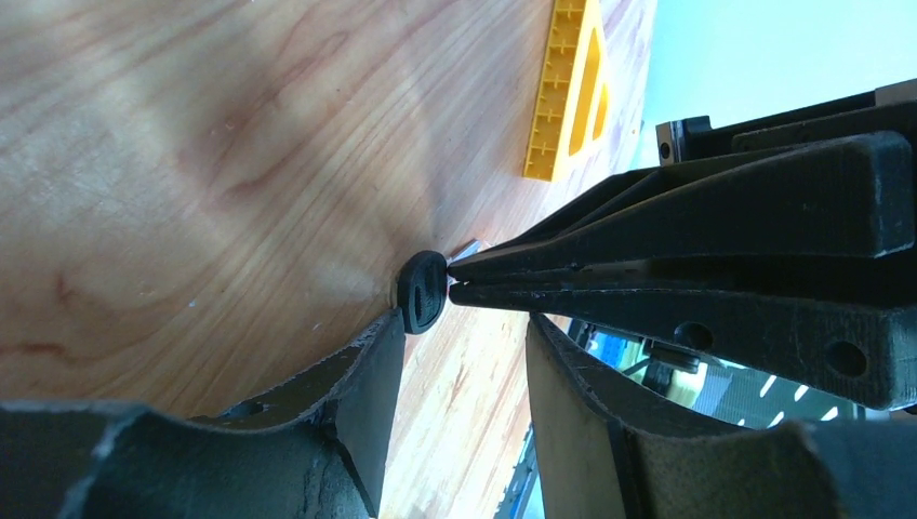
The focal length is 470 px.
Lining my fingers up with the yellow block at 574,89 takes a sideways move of 54 mm to the right.
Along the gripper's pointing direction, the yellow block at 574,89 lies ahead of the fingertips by 132 mm.
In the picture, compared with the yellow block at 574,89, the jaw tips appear lower.
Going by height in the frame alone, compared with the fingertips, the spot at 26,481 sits lower.
